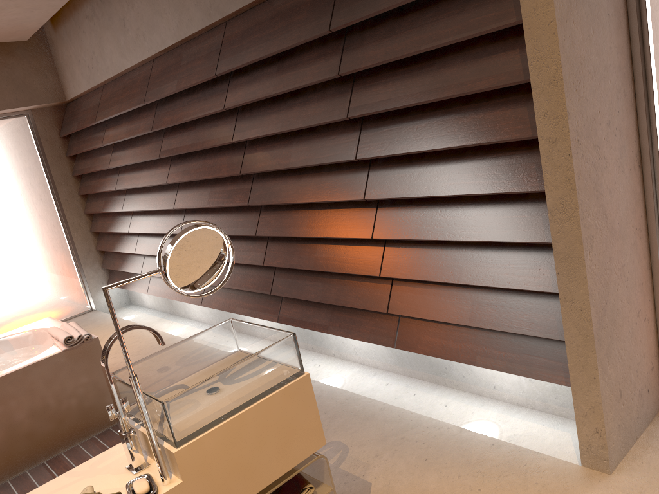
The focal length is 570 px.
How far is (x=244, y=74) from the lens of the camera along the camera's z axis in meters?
3.16

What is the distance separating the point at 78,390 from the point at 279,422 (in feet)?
6.19

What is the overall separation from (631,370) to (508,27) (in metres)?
1.29

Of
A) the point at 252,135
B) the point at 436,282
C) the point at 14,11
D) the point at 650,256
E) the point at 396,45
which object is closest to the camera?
the point at 650,256

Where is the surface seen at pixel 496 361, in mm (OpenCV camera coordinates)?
(699, 481, 2389)

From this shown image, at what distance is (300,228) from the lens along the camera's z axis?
3113 mm

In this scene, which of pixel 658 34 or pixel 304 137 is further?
pixel 304 137

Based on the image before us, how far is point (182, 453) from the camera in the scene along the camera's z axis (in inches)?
53.3

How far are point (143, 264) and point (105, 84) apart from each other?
1.54 metres

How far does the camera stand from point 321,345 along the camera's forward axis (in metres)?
3.60

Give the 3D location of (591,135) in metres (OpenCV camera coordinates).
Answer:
(0.81, -0.35, 1.77)

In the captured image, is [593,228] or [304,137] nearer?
[593,228]

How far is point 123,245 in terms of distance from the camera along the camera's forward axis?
17.0ft

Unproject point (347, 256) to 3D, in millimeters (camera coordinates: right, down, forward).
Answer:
(91, 51, 2930)

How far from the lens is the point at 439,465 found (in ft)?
7.16

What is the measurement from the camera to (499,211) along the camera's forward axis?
2.20 metres

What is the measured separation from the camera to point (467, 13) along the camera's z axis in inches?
79.9

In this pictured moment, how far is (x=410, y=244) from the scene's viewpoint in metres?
2.63

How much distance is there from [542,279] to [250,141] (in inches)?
74.9

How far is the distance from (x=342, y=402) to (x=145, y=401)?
1.55 meters

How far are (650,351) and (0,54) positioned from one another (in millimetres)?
5274

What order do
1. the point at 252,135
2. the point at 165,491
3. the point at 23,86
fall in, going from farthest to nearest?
the point at 23,86, the point at 252,135, the point at 165,491

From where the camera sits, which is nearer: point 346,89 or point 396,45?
point 396,45
